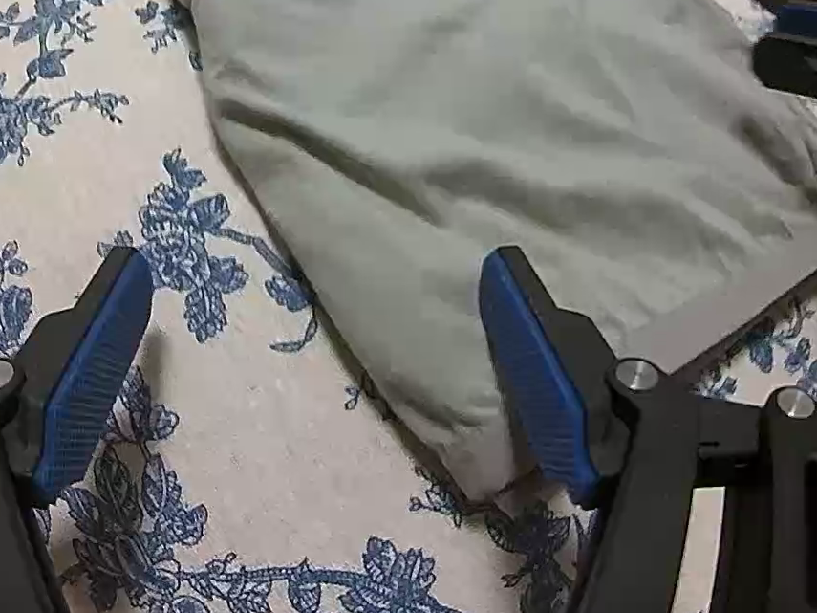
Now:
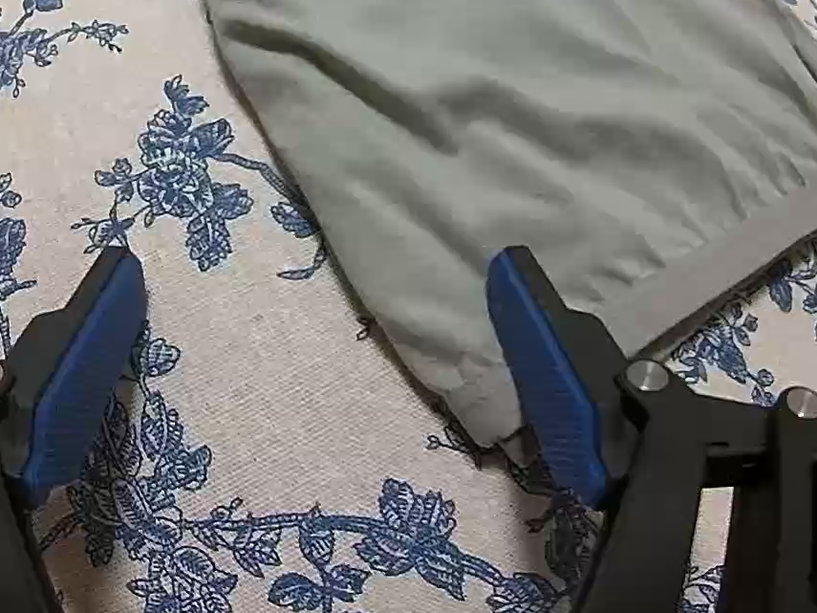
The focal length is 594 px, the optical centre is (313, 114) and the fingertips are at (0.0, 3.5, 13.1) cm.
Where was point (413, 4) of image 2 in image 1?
[405, 80]
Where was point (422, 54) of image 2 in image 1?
[413, 132]
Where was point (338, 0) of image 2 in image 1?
[332, 78]
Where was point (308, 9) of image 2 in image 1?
[301, 89]
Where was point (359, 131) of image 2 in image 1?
[352, 205]
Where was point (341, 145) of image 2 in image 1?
[335, 216]
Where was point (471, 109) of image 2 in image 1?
[459, 186]
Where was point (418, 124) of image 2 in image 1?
[408, 201]
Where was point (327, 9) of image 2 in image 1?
[320, 88]
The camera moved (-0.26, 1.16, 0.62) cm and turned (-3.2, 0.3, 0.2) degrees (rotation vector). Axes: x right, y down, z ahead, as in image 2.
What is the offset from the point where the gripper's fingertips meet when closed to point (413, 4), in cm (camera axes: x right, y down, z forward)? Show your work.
In image 1: (405, 80)
Lens distortion: small
With the camera's turn undone = (405, 80) rotated by (3.2, -0.3, -0.2) degrees = (402, 46)
Shift in y = 46 − 4 = 42 px
Pixels from centre = 46 − 114 = -68 px
Depth = (focal length × move down − pixels from centre × move ahead) ÷ shift = (594 × 1.16 − (-68) × 0.62) ÷ 42 = (689.04 − (-42.16)) ÷ 42 = 731.2 ÷ 42 = 17.4 cm
Right of the camera = (x − centre x) × depth ÷ focal length = (413 − 313) × 17.4 ÷ 594 = 2.9 cm
Down from the camera = (y − centre y) × depth ÷ focal length = (4 − 114) × 17.4 ÷ 594 = -3.2 cm
From the fingertips = (right, down, depth) − fingertips = (2.9, -3.2, 17.4) − (0.0, 3.5, 13.1) = (2.9, -6.7, 4.3) cm
Is that point where the fingertips would close? no
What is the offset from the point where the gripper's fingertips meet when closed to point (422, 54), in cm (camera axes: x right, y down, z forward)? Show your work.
In image 1: (413, 132)
Lens distortion: small
With the camera's turn undone = (413, 132) rotated by (3.2, -0.3, -0.2) degrees = (410, 98)
Shift in y = 98 − 54 = 44 px
Pixels from centre = 98 − 114 = -16 px
Depth = (focal length × move down − pixels from centre × move ahead) ÷ shift = (594 × 1.16 − (-16) × 0.62) ÷ 44 = (689.04 − (-9.92)) ÷ 44 = 698.96 ÷ 44 = 15.9 cm
Right of the camera = (x − centre x) × depth ÷ focal length = (422 − 313) × 15.9 ÷ 594 = 2.9 cm
Down from the camera = (y − centre y) × depth ÷ focal length = (54 − 114) × 15.9 ÷ 594 = -1.6 cm
From the fingertips = (right, down, depth) − fingertips = (2.9, -1.6, 15.9) − (0.0, 3.5, 13.1) = (2.9, -5.1, 2.8) cm
Is that point where the fingertips would close? no
